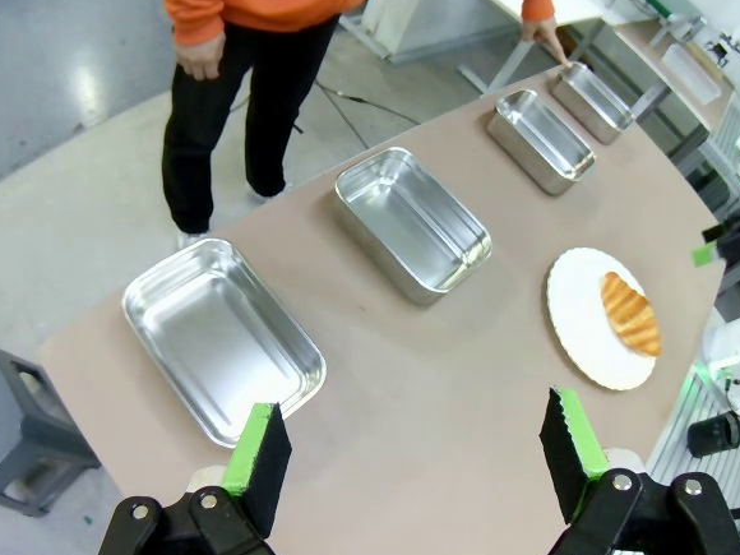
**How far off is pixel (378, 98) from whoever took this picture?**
around 1.96 metres

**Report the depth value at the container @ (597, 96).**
around 0.88 metres

